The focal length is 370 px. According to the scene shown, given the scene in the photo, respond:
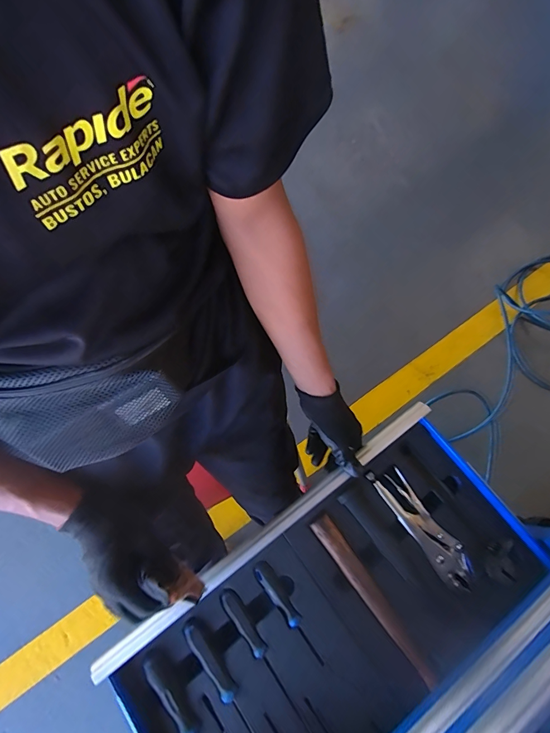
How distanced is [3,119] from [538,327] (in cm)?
165.9

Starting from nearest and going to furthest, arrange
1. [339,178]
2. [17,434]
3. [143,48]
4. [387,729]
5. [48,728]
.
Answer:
[143,48] < [17,434] < [387,729] < [48,728] < [339,178]

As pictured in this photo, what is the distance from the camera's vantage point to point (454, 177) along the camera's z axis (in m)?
1.844

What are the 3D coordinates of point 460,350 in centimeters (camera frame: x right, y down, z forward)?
(66.1, -5.9, 132.1)

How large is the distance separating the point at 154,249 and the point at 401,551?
54.5 centimetres

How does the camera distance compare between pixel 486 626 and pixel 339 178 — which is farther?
pixel 339 178

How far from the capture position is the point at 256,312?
0.477 metres

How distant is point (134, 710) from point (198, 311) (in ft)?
1.746

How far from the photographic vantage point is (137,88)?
199 mm

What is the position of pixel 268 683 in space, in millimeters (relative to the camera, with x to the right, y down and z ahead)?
(-9, 433, 507)

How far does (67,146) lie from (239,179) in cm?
14.2

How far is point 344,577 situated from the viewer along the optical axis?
21.88 inches

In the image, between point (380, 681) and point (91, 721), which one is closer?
point (380, 681)

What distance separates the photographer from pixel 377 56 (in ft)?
5.078

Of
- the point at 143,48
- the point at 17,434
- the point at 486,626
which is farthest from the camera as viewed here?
the point at 486,626

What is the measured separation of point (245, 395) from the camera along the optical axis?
0.496 m

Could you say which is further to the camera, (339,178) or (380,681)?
(339,178)

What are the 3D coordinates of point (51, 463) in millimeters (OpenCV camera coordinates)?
(-234, 102, 388)

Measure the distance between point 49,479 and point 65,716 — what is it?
1.092 m

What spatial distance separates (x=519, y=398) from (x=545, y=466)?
237 millimetres

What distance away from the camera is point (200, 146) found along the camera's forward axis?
0.249 metres

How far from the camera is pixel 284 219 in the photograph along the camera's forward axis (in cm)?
39.1

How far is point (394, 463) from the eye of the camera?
607 mm
